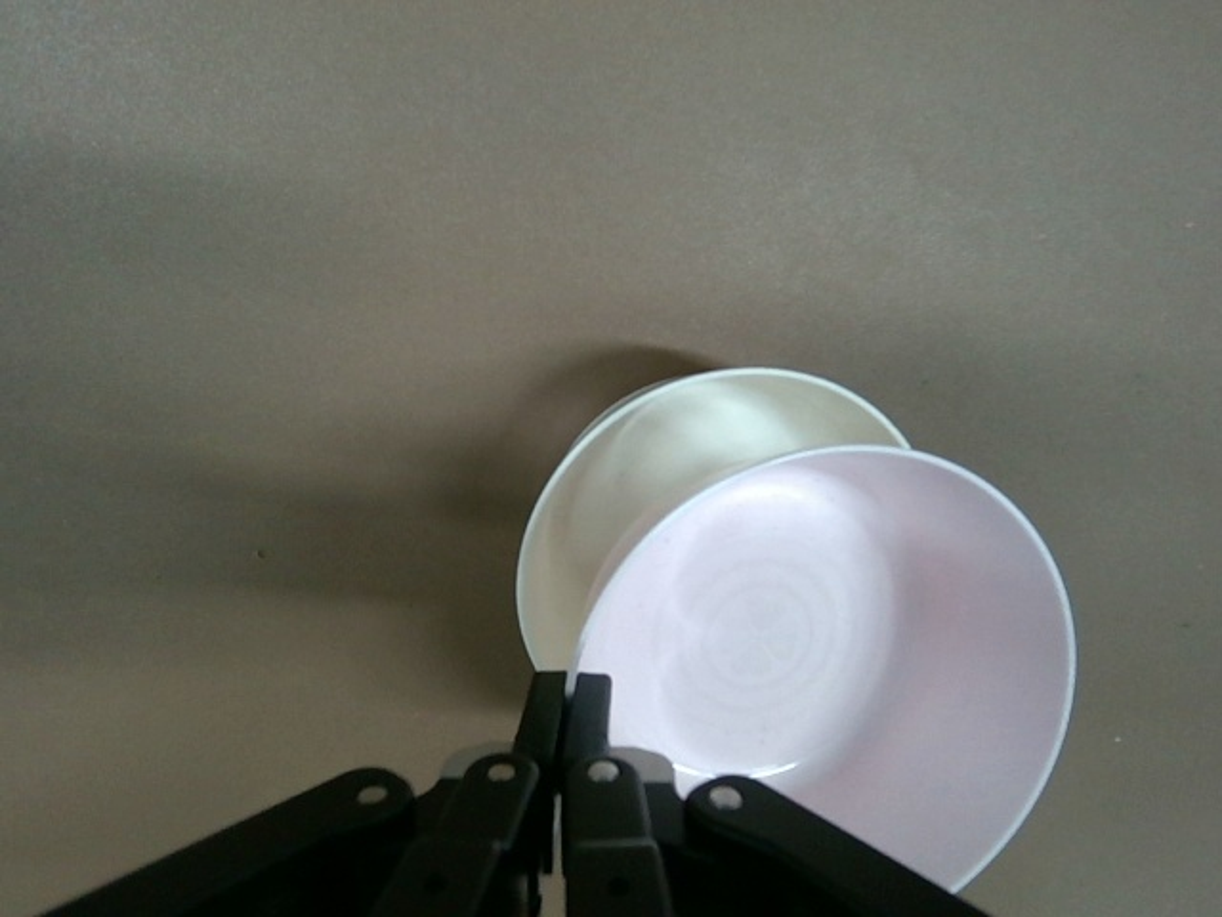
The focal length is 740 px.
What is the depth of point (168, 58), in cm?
17.9
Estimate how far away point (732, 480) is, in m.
0.156
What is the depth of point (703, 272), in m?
0.216
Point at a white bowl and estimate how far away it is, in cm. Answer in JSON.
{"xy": [842, 629], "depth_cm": 18.0}
